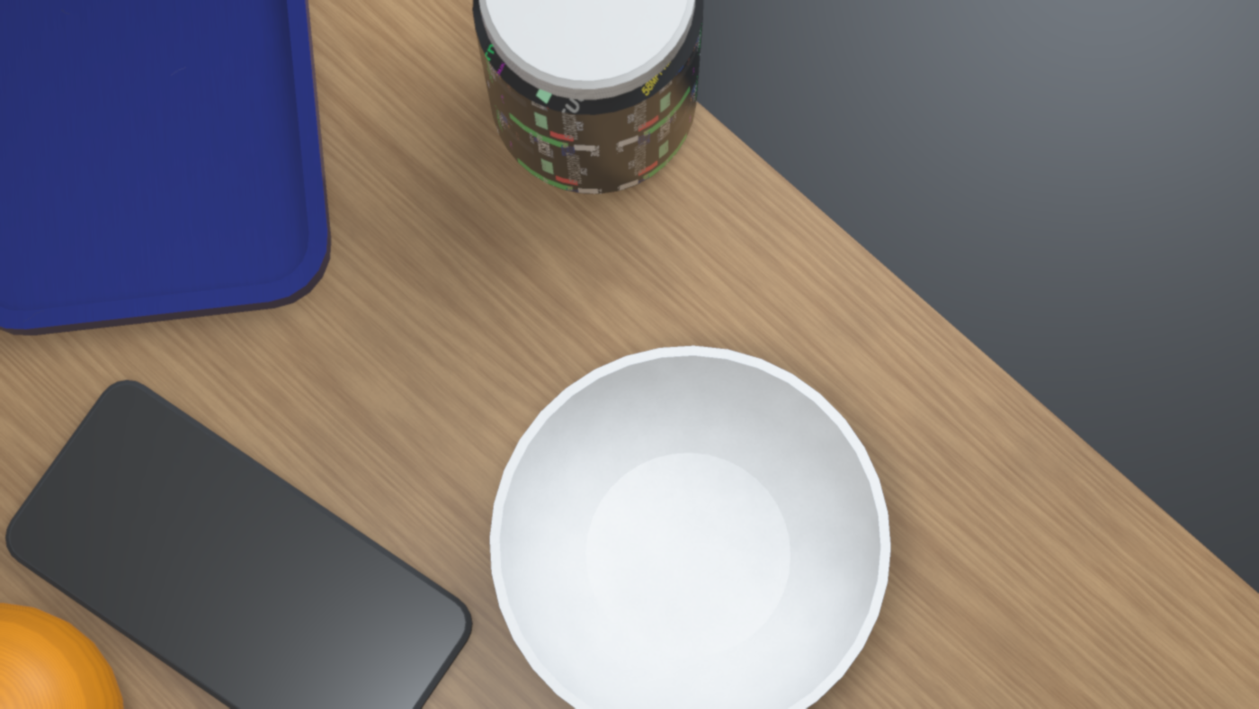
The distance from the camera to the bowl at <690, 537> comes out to 34 in.
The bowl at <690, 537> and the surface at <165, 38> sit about 10 in from each other.
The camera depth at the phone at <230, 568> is 34 in.
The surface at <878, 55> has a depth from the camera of 35 in.
